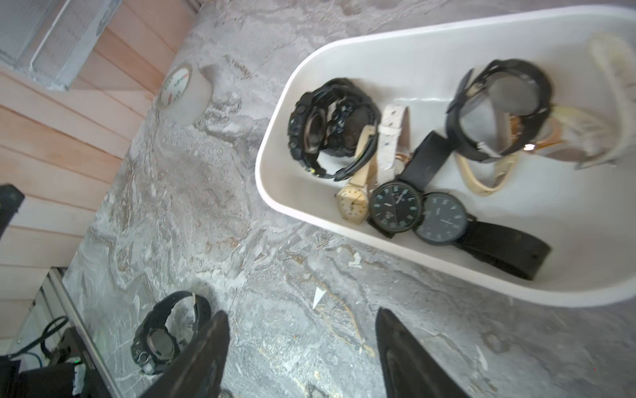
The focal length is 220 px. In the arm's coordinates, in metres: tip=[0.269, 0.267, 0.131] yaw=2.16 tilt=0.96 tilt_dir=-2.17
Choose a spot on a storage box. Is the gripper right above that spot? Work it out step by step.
Storage box: at (413, 44)
Going straight down, the gripper lands at: (371, 310)
Error right in the picture ≈ 0.070 m
Error up in the picture ≈ 0.193 m
Picture right, in the arm's axes = (cos(yaw), sin(yaw)) = (cos(2.16), sin(2.16)) = (-0.556, 0.831)
Picture up, in the arm's axes = (-sin(yaw), cos(yaw)) = (-0.831, -0.556)
Move = error right · picture right + error up · picture up = 0.070 · (-0.556, 0.831) + 0.193 · (-0.831, -0.556) = (-0.199, -0.049) m
Goal = tip + move = (0.269, 0.267) + (-0.199, -0.049) = (0.070, 0.218) m
Length of the move = √((-0.199)² + (-0.049)²) = 0.205 m
Lined up (within 0.02 m)? 0.205 ≥ 0.02, so no
